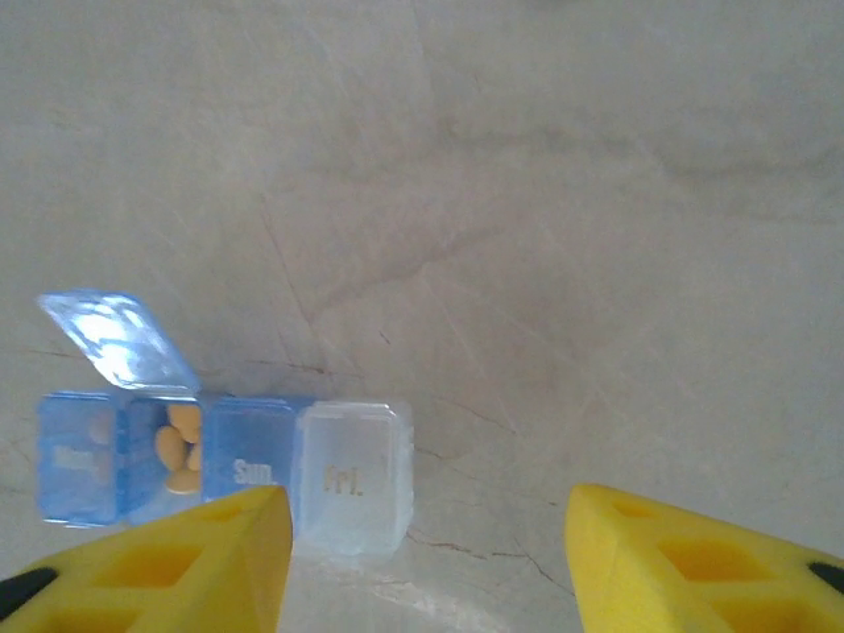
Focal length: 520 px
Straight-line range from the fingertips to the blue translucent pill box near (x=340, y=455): 5 centimetres.
